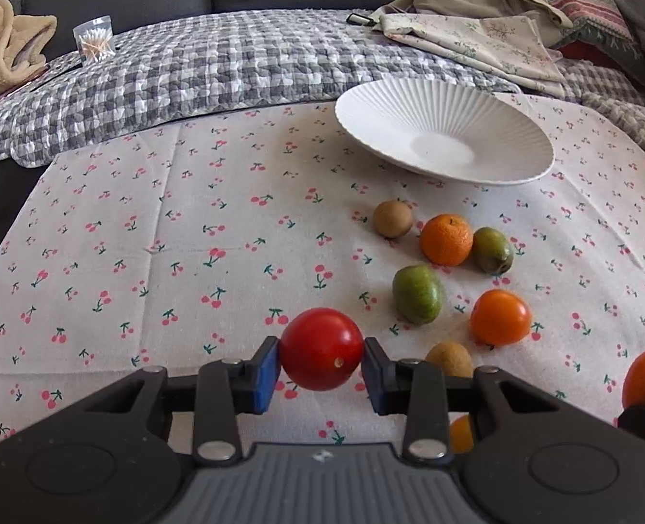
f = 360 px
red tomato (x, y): x=322, y=349
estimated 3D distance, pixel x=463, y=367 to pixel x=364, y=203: 15.7 centimetres
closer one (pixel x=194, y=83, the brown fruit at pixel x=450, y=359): The brown fruit at pixel x=450, y=359
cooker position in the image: Not visible
